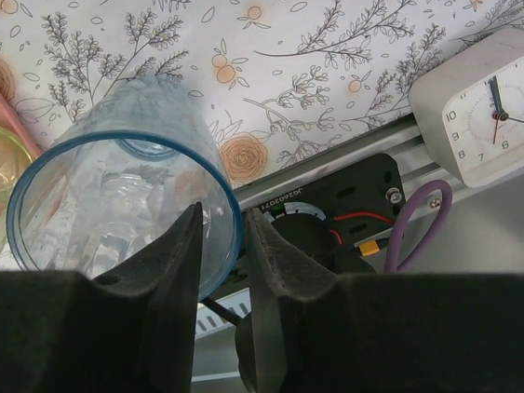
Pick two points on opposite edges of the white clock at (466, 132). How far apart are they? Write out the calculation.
True span ≈ 9.8 cm
Edge pixels: (466, 48), (466, 185)
Apparent span = 185 − 48 = 137 px
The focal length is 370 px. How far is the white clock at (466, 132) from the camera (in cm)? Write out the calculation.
Depth = focal length × true span ÷ apparent span = 370 × 9.8 ÷ 137 = 26.5 cm
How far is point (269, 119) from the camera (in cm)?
26.7
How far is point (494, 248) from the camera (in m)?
0.358
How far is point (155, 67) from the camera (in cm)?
24.1
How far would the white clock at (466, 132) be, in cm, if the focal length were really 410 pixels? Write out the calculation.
Depth = focal length × true span ÷ apparent span = 410 × 9.8 ÷ 137 = 29.3 cm
